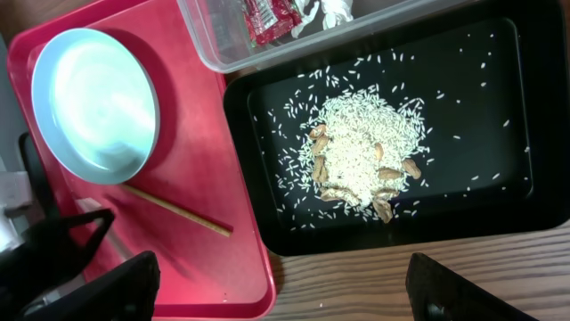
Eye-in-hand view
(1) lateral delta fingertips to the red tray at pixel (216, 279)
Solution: Left: 3 inches
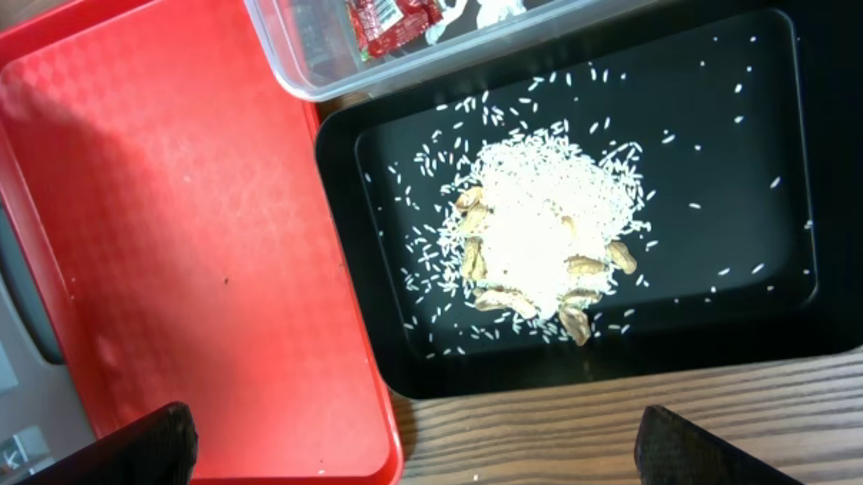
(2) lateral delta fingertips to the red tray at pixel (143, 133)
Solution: Left: 8 inches
